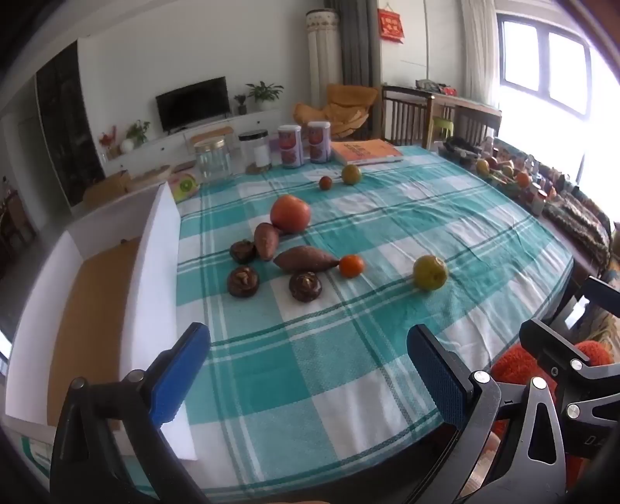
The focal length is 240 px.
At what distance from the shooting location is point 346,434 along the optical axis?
0.18m

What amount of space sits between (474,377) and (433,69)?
11.088 feet

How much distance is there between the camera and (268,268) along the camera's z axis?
13.99 inches

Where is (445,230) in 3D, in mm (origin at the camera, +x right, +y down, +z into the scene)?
(264, -50, 400)

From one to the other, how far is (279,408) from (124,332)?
0.547ft

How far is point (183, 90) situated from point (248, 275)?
2887 mm

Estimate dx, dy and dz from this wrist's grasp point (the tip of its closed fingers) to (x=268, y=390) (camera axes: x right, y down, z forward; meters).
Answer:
(-0.040, 0.105, 0.090)

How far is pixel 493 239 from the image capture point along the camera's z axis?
0.37 m

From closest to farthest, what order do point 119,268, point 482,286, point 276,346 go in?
point 276,346 < point 482,286 < point 119,268

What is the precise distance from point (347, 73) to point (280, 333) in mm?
2934

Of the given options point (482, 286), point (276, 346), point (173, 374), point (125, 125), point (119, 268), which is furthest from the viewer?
point (125, 125)

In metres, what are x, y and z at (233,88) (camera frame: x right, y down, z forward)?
(-0.864, -1.982, 2.217)

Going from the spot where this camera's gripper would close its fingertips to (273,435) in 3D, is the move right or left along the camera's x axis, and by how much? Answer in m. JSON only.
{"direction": "left", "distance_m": 0.032}

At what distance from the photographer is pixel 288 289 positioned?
323 millimetres

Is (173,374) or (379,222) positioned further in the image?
(379,222)

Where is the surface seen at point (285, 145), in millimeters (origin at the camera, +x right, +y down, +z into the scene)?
(-57, -301, 598)

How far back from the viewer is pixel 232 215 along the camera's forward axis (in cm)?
48.0

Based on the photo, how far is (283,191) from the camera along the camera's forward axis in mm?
538

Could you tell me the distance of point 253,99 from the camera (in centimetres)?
237.4

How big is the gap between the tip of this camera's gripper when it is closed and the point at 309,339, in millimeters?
146

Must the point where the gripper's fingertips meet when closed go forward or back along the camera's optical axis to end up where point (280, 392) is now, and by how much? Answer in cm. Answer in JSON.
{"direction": "forward", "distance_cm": 8.8}

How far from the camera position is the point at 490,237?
1.232 ft

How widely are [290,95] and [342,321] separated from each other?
3.05 metres

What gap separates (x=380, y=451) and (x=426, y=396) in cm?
7.5

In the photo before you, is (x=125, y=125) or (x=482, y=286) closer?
(x=482, y=286)

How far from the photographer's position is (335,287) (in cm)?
31.8

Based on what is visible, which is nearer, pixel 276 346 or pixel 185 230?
pixel 276 346
